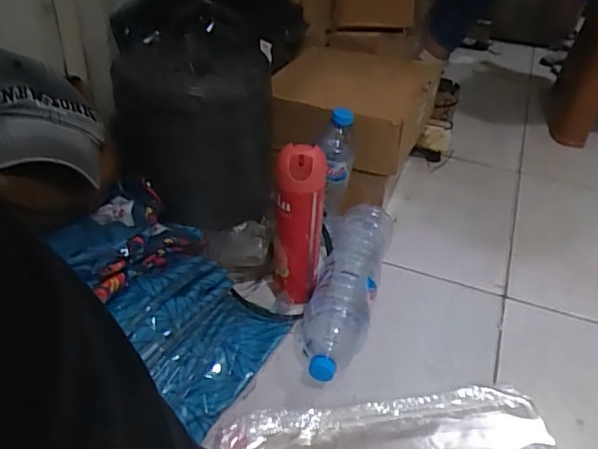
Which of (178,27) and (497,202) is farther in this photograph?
(497,202)

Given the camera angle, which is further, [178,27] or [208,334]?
[178,27]

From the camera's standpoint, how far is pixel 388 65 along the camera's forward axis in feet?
3.382

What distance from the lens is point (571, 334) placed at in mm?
806

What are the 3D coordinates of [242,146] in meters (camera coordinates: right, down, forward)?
(-0.075, -0.104, 0.727)

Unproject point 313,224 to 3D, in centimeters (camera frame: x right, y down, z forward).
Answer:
(2.1, 0.0, 76.8)

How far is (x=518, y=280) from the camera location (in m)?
0.898

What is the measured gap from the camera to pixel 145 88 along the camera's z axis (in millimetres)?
768

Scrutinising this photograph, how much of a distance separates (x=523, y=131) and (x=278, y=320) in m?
0.928

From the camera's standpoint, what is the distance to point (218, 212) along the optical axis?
2.835ft

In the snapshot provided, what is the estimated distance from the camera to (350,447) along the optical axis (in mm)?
630

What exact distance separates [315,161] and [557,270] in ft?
1.677

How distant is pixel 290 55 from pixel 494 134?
0.573 meters

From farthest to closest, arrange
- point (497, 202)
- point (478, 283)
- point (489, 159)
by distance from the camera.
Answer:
point (489, 159) → point (497, 202) → point (478, 283)

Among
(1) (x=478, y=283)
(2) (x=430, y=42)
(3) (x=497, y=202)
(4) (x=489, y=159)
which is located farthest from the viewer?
(2) (x=430, y=42)

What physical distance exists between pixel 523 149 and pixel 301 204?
30.67 inches

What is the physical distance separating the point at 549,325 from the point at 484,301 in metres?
0.098

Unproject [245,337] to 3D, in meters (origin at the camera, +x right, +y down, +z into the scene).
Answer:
(-0.073, 0.154, 0.739)

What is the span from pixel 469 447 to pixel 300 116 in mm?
531

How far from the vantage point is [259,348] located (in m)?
0.732

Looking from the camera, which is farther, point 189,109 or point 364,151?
point 364,151

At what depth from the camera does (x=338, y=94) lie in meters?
1.018

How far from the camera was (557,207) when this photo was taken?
3.610 feet
